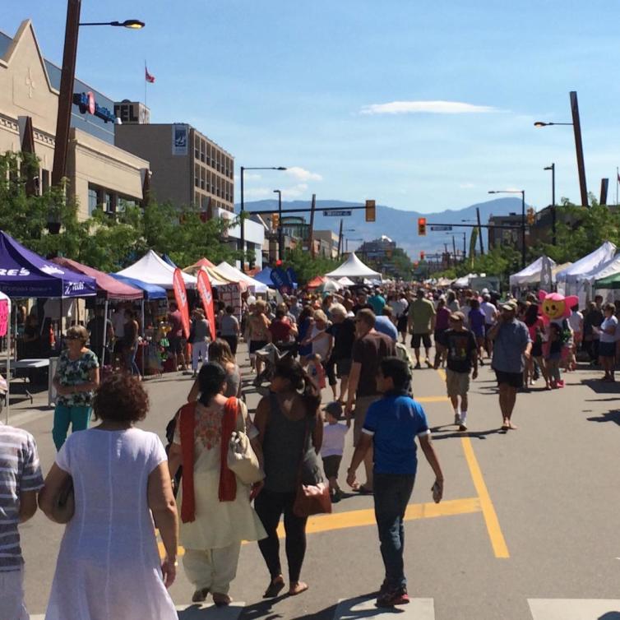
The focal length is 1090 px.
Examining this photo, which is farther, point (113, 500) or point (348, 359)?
point (348, 359)

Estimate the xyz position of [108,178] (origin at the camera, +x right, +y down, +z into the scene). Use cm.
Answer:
(-1021, -663, 5503)

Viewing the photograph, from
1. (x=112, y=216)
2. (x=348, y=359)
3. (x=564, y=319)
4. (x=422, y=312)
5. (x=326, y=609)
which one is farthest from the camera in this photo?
(x=112, y=216)

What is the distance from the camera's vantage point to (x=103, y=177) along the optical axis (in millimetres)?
54094

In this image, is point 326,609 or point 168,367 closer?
point 326,609

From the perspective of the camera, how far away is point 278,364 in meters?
7.35

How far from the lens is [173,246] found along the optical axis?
39.3 metres

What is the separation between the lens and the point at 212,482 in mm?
6801

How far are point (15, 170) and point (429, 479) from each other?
15973mm

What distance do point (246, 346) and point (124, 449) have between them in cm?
3240

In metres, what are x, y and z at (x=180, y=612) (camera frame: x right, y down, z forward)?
(-0.82, 1.91, 6.86)

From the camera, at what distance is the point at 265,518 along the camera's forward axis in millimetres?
7270

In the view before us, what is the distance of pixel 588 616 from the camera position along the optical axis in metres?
6.58

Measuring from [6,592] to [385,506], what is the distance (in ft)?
10.0

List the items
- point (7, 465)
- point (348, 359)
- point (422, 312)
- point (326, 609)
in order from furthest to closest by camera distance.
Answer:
point (422, 312) → point (348, 359) → point (326, 609) → point (7, 465)

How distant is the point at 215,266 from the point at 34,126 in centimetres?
1398

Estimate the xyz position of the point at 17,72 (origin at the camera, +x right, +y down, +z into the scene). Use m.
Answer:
(-12.03, -9.76, 44.78)

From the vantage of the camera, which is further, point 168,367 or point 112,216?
point 112,216

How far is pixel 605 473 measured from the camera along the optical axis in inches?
458

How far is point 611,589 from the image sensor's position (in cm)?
719

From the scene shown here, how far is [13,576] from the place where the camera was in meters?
4.56

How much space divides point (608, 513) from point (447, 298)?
18322mm

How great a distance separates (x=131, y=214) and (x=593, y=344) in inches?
683
